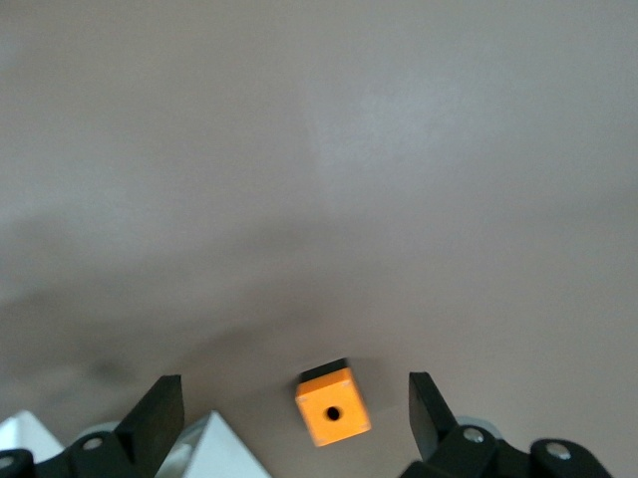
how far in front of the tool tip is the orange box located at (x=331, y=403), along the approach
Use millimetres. Around 312 millimetres to go.
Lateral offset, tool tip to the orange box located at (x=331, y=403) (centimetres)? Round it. 3 centimetres right to line up with the orange box located at (x=331, y=403).
